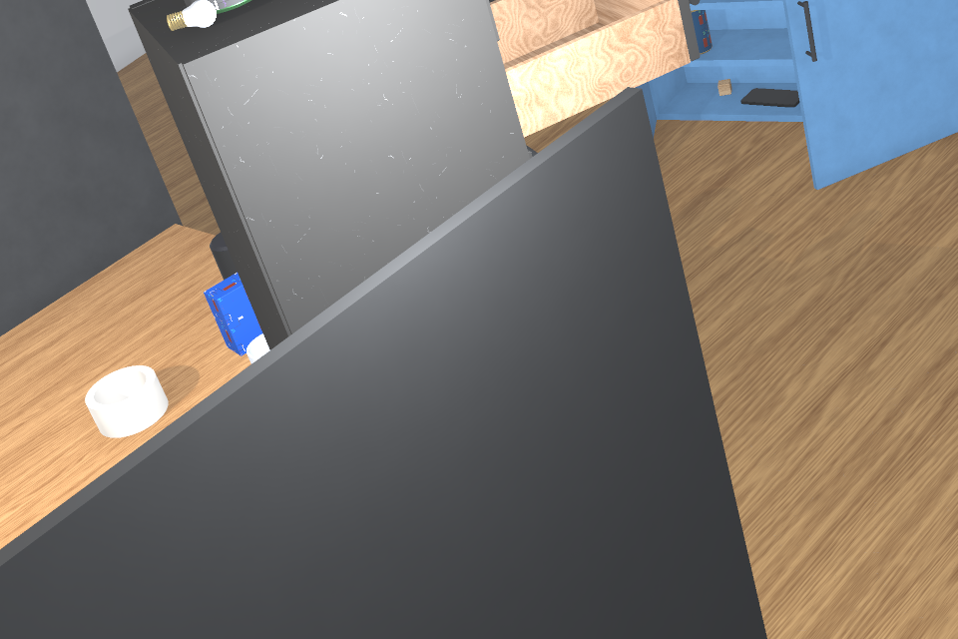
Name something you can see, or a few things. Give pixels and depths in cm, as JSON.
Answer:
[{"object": "bulb", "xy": [193, 16], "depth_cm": 143.4}]

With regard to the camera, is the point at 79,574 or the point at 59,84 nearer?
the point at 79,574

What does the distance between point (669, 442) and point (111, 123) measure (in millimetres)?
1173

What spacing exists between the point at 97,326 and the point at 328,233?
2.935ft

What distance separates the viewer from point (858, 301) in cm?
287.9

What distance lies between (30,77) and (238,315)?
57.2 cm

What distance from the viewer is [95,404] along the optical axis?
6.462ft

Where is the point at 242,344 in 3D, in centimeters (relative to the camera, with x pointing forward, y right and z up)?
(206.7, -33.7, -3.6)

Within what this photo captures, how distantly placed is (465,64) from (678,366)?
45.5 cm

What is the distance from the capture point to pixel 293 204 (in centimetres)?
147.2

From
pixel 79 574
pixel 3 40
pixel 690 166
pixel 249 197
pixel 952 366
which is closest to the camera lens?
pixel 79 574

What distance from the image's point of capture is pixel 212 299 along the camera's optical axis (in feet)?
6.68

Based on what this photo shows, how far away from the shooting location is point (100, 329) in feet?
7.41

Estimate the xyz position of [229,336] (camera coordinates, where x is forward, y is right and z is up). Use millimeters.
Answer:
(2068, -357, -25)

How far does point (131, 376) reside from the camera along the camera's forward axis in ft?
6.65

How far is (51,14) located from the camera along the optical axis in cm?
228.1

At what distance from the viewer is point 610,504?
1.66m

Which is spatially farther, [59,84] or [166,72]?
[59,84]
